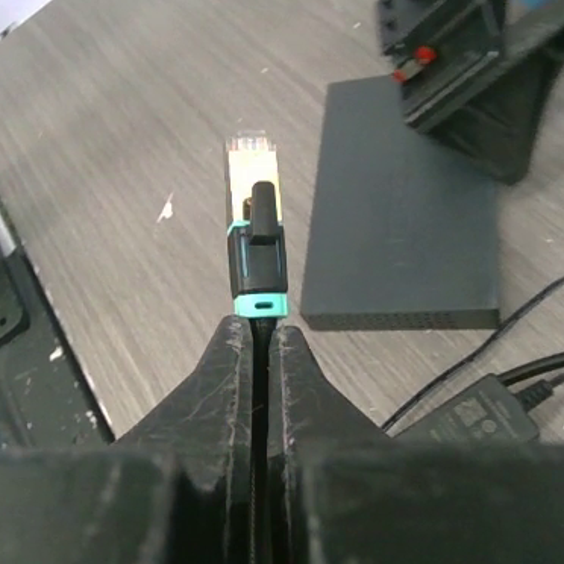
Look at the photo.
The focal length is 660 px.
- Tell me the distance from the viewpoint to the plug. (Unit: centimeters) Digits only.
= 14.2
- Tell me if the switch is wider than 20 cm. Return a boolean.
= false
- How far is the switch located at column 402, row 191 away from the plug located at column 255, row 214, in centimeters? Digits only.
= 22.7
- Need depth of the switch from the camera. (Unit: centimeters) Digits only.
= 35.5
